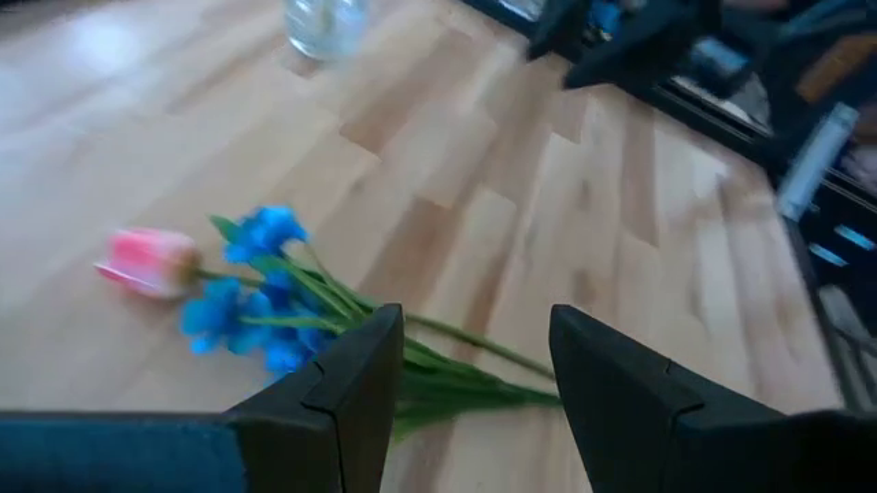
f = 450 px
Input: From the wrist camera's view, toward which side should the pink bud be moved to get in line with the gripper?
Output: right
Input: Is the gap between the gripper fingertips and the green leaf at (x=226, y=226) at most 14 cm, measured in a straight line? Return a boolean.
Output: False
